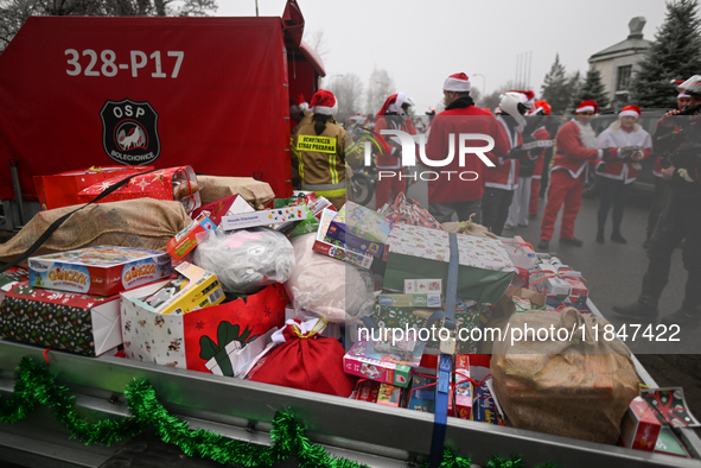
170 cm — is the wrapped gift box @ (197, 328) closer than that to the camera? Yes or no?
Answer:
Yes
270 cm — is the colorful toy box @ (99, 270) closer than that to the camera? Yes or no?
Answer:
Yes
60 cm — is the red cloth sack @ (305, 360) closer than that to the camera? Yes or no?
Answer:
No
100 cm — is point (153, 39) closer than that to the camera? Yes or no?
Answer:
No
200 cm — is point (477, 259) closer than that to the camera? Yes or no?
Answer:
Yes
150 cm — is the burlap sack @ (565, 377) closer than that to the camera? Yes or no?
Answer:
Yes
